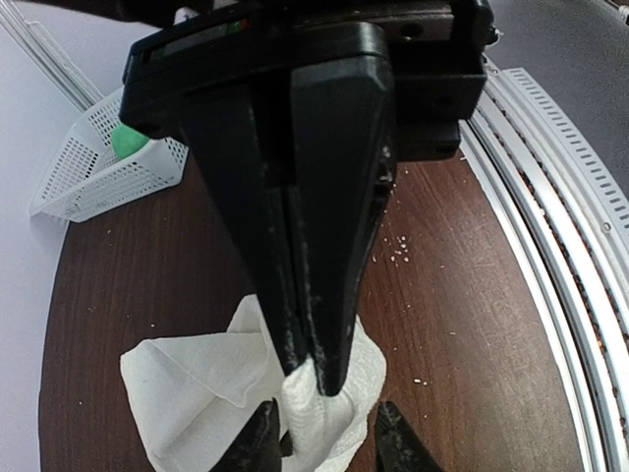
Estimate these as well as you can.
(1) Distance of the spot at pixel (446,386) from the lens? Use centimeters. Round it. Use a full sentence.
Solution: The estimated depth of the spot at pixel (446,386) from the camera is 25 cm.
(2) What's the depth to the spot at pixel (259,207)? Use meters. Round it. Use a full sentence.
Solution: Along the camera's viewing axis, the spot at pixel (259,207) is 0.07 m out.
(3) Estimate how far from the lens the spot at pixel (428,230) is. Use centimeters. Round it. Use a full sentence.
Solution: The spot at pixel (428,230) sits 32 cm from the camera.
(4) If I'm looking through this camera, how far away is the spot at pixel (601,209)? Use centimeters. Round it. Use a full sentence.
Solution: Seen from the camera, the spot at pixel (601,209) lies at a depth of 27 cm.
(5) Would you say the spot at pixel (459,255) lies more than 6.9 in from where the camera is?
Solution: yes
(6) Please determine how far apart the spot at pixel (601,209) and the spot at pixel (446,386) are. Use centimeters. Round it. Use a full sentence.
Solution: The spot at pixel (446,386) lies at a distance from the spot at pixel (601,209) of about 25 cm.
